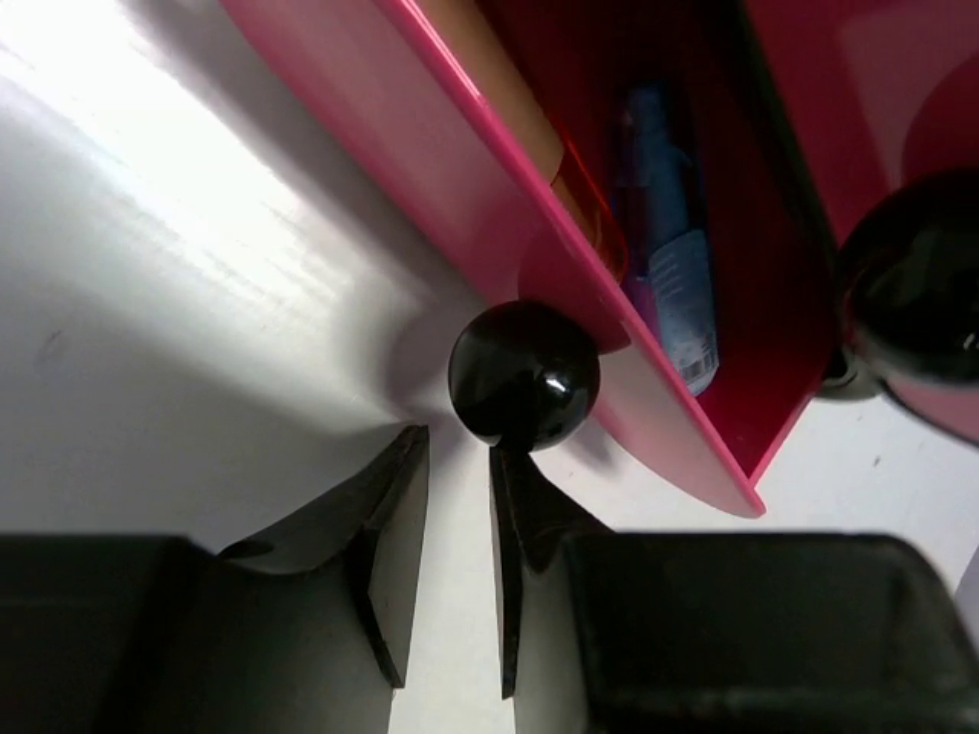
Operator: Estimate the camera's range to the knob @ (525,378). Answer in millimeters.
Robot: 115mm
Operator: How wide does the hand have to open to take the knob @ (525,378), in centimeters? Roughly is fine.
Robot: 3cm
